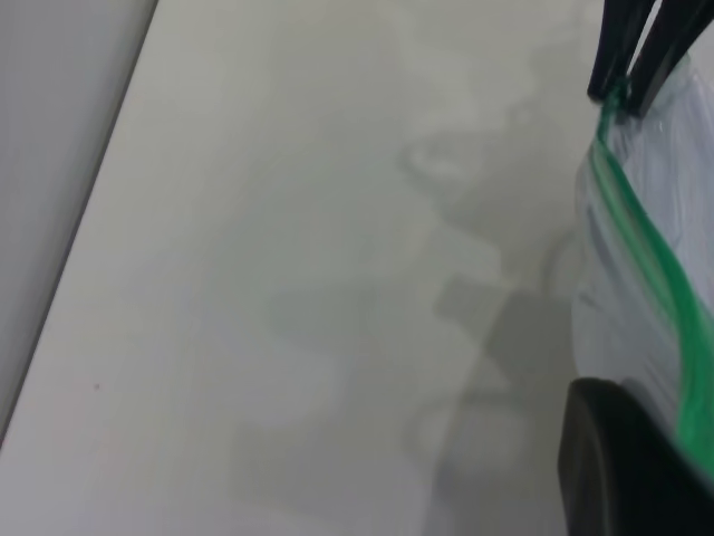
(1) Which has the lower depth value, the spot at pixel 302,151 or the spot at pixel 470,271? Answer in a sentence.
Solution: Between the spot at pixel 302,151 and the spot at pixel 470,271, the one closer to the camera is the spot at pixel 470,271.
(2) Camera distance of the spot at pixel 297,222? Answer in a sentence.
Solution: The spot at pixel 297,222 lies at roughly 38.1 centimetres from the camera.
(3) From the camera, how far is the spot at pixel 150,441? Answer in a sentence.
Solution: The range from the camera to the spot at pixel 150,441 is 30.2 centimetres.
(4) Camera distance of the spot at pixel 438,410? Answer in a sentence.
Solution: Along the camera's viewing axis, the spot at pixel 438,410 is 30.9 centimetres out.
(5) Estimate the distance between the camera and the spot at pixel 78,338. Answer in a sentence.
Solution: The spot at pixel 78,338 lies at roughly 33.3 centimetres from the camera.
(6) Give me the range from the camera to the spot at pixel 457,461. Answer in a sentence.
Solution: From where the picture was taken, the spot at pixel 457,461 is about 29.3 centimetres away.
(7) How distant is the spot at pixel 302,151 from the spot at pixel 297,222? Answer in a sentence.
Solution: The distance from the spot at pixel 297,222 to the spot at pixel 302,151 is 5.7 centimetres.
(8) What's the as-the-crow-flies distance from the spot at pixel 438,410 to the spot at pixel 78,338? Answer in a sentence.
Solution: The actual distance between the spot at pixel 438,410 and the spot at pixel 78,338 is close to 17.6 centimetres.
